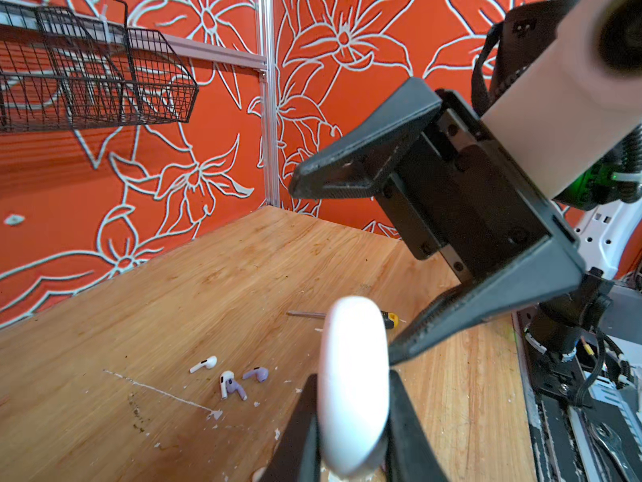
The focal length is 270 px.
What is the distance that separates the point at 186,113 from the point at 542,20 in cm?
50.5

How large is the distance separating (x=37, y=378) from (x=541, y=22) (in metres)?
0.604

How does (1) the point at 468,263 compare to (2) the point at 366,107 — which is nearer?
(1) the point at 468,263

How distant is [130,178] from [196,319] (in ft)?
1.040

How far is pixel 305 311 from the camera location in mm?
488

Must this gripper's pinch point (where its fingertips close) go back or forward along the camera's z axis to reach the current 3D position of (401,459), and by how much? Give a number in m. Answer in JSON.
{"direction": "back", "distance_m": 0.032}

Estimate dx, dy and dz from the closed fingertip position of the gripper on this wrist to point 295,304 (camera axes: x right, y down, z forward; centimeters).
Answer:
(-5.2, 5.9, 40.6)

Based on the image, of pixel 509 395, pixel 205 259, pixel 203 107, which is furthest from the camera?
pixel 203 107

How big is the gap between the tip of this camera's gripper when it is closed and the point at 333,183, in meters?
0.080

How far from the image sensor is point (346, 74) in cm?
71.0

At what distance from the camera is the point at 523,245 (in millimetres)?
112

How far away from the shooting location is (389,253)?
2.169ft

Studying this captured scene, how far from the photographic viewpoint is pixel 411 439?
0.065 meters

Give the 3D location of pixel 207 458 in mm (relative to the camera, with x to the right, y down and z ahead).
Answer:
(-114, 209, 301)

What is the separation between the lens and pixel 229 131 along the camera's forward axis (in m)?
0.763

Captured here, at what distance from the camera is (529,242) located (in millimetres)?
109

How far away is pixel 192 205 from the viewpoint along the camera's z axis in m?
0.719

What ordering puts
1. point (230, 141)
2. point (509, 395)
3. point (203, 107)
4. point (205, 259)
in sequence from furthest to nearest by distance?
point (230, 141)
point (203, 107)
point (205, 259)
point (509, 395)

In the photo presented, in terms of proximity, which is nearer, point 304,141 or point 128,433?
point 128,433

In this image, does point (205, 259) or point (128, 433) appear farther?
point (205, 259)

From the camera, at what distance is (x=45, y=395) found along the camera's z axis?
366 mm

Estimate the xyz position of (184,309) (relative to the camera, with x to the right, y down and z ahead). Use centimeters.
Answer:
(-22.7, 10.7, 49.2)

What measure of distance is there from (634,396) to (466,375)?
23.5 cm

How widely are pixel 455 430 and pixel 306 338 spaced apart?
229 mm

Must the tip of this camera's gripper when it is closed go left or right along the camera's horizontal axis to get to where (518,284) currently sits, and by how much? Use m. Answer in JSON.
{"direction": "right", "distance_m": 0.063}

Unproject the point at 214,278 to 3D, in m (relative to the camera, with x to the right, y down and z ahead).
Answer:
(-0.208, 0.068, 0.570)

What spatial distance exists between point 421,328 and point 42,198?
625 millimetres
